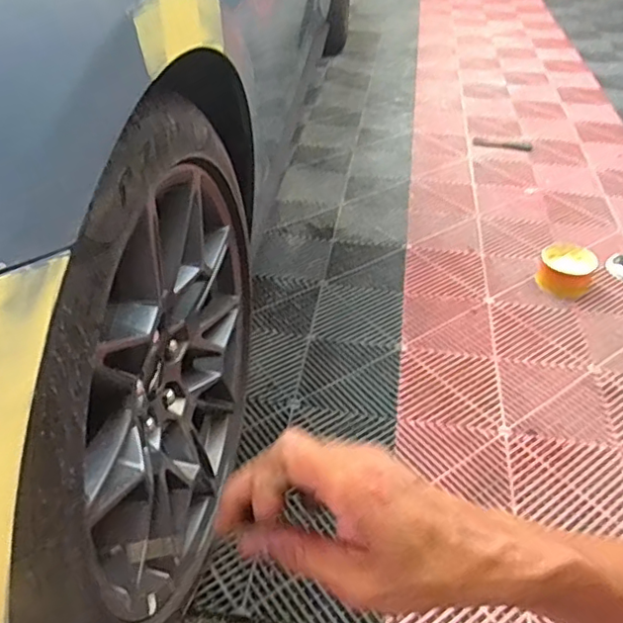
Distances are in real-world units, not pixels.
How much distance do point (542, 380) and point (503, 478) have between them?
0.267m

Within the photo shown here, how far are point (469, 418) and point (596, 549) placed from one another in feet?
2.590

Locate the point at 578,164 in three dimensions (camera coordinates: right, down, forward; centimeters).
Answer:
(93.4, -51.5, 203.7)

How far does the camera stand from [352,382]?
1.176 meters

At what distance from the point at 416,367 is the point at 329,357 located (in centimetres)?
18.3

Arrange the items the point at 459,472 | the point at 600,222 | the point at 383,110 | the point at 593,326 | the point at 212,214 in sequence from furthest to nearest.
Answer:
the point at 383,110
the point at 600,222
the point at 593,326
the point at 459,472
the point at 212,214

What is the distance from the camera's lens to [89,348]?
1.463ft

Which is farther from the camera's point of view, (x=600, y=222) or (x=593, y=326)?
(x=600, y=222)

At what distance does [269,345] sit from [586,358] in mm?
679

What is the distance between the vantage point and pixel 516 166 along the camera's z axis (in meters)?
2.019

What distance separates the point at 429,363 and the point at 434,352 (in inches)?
1.61

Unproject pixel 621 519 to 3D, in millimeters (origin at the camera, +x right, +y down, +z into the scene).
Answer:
(512, 344, 959)

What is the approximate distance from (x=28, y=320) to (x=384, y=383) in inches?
36.10

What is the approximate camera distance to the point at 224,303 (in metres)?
0.919

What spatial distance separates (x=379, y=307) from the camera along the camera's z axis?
1.381 m

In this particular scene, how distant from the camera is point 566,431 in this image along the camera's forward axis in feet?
3.537

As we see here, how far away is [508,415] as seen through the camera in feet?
3.652

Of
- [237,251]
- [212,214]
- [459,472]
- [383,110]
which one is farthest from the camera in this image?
[383,110]

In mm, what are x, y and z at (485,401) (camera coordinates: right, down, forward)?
(341, 178, 1143)

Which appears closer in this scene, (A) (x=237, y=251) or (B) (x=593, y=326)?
(A) (x=237, y=251)

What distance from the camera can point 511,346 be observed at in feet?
4.164

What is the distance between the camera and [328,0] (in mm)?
2551

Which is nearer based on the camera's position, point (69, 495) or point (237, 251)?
point (69, 495)
